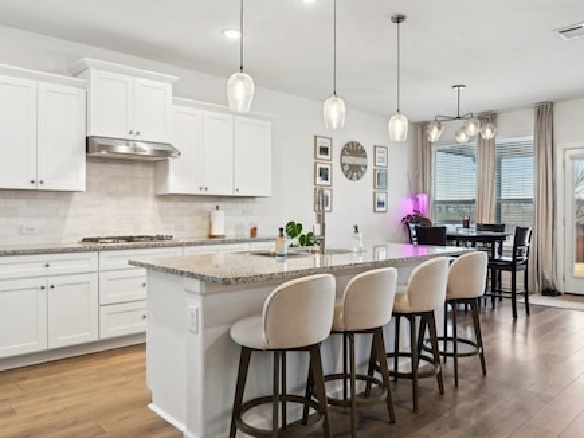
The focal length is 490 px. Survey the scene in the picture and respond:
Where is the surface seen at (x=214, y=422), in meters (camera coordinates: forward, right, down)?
(2.54, -0.39, 1.03)

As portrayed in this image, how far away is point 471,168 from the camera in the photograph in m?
7.86

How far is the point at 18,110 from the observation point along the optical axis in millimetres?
4030

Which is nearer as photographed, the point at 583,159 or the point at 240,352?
the point at 240,352

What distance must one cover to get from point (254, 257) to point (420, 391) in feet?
4.74

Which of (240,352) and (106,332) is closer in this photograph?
(240,352)

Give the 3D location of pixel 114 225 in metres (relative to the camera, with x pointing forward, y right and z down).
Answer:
(4.86, -1.72, 0.05)

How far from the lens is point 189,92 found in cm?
543

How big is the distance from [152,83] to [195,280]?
2836mm

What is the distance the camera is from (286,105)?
21.0 feet

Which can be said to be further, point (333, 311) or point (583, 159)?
point (583, 159)

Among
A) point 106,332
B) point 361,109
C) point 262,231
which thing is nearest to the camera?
point 106,332

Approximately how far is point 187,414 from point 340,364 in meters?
1.09

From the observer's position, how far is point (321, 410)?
8.09 ft

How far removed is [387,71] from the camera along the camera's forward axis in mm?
5384

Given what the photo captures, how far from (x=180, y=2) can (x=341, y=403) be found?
3021 millimetres

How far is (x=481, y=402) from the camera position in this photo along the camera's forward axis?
3.07 m

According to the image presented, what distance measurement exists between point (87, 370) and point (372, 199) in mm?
4971

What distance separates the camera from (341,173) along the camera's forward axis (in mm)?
7157

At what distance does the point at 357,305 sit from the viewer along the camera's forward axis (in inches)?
103

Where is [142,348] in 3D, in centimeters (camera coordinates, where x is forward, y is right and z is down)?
(444, -131, 114)

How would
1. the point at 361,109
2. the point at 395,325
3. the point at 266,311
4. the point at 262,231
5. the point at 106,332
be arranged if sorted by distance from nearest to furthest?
the point at 266,311, the point at 395,325, the point at 106,332, the point at 262,231, the point at 361,109

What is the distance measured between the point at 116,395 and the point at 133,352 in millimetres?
1008
